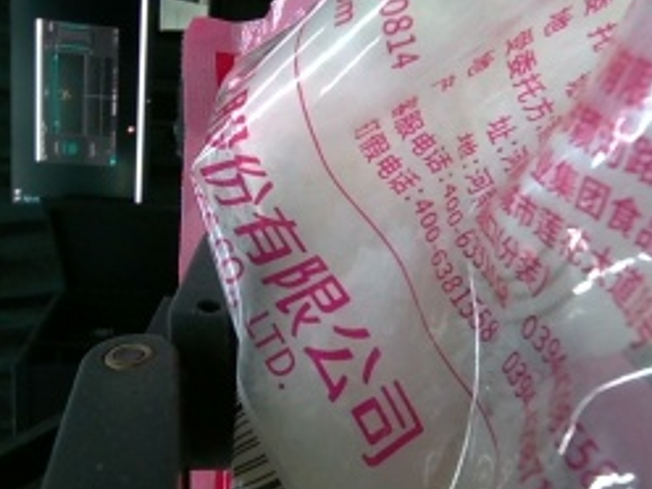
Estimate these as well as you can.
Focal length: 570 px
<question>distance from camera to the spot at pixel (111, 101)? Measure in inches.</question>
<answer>~56.5 in</answer>
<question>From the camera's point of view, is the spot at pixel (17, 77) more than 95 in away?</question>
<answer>nope</answer>
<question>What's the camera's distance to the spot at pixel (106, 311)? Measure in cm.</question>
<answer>~163.5 cm</answer>
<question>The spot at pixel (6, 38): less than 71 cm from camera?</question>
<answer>nope</answer>
